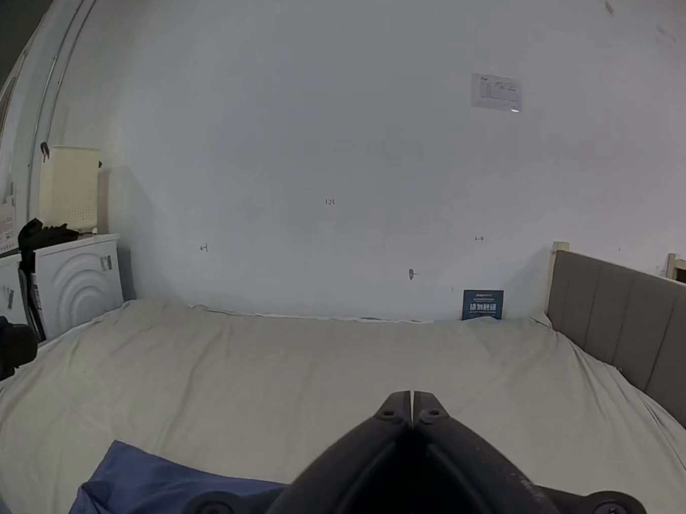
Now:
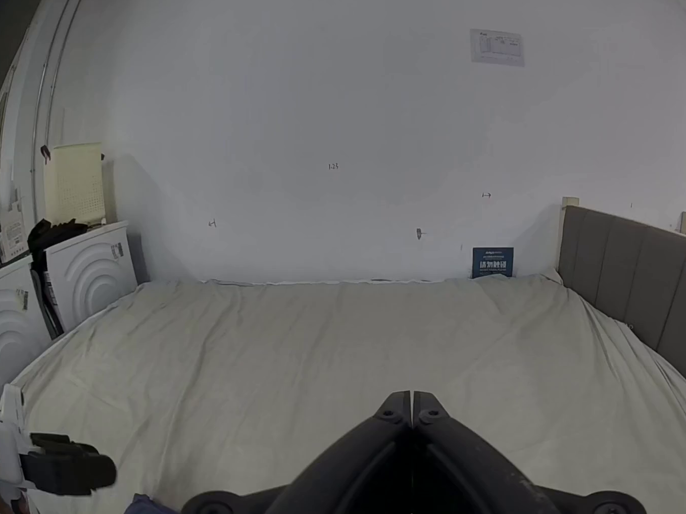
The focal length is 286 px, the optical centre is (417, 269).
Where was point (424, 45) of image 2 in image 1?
[425, 87]
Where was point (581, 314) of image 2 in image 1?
[570, 357]
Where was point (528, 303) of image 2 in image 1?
[518, 346]
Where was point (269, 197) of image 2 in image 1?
[263, 227]
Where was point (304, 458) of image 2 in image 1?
hidden
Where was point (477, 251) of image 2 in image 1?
[467, 294]
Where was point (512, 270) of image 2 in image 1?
[502, 313]
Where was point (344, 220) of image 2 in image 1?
[337, 256]
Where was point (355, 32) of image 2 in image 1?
[360, 68]
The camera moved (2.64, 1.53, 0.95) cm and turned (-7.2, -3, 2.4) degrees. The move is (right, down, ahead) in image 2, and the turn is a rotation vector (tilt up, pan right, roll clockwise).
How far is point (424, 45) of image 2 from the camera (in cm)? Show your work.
Same point in image 1: (425, 87)
Lens distortion: too large to triangulate
Depth by eye ≈ 90.8 cm
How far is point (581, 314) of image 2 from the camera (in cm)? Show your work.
Same point in image 1: (570, 357)
Lens distortion: too large to triangulate
Depth by eye ≈ 72.1 cm
